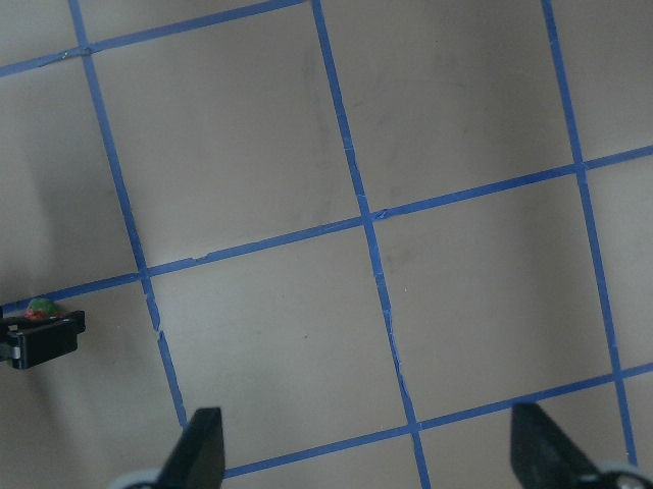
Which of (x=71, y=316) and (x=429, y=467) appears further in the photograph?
(x=429, y=467)

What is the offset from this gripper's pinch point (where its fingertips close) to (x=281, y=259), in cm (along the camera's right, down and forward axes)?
(-6.2, -4.4, 34.3)

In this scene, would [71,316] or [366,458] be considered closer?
[71,316]

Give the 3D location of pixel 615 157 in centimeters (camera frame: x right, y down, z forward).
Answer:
(30.8, -9.5, 50.6)

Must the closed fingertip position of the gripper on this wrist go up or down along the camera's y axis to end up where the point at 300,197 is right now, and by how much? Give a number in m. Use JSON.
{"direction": "up", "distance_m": 0.109}

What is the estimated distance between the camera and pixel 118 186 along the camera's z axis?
49.1 centimetres

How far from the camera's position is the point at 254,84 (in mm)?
487

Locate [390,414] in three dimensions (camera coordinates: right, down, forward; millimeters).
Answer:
(69, 185, 522)

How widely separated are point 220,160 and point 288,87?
10.3 cm

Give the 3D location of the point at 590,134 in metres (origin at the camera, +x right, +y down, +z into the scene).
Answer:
(0.279, -0.119, 0.503)

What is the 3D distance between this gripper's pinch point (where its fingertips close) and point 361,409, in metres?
0.380

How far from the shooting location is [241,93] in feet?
1.599

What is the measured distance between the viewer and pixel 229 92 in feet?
1.597

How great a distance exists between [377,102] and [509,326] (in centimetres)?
28.1

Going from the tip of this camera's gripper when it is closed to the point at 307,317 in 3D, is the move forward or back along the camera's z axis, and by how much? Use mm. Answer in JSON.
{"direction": "forward", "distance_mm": 349}

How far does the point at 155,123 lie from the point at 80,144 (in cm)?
8.0

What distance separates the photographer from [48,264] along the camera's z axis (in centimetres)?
49.5

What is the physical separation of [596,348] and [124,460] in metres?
0.533

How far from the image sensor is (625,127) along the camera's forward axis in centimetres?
50.4

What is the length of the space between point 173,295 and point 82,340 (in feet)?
0.358

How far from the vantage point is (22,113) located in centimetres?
48.1

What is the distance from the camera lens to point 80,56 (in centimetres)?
47.8

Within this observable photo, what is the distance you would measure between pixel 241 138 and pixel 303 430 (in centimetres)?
32.2

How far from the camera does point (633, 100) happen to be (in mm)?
501

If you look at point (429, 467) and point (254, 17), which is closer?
point (254, 17)
